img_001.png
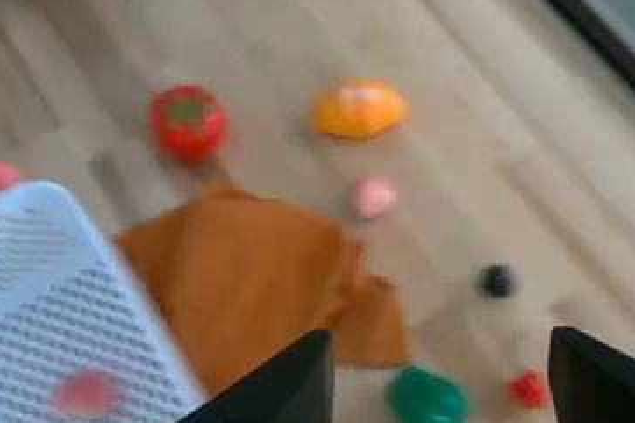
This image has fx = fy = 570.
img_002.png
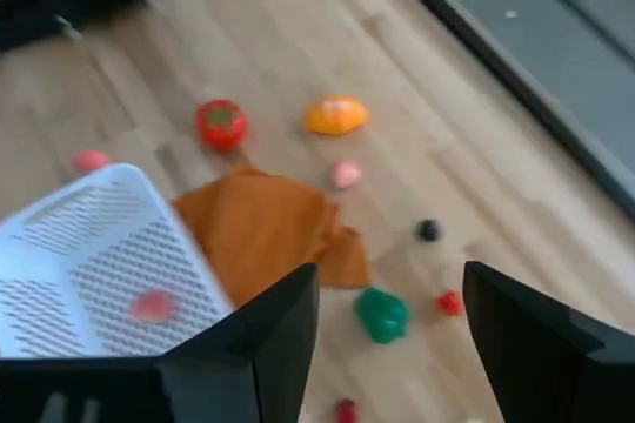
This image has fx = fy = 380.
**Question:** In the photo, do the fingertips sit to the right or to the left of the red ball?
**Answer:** left

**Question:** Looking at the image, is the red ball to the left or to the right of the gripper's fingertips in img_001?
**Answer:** right

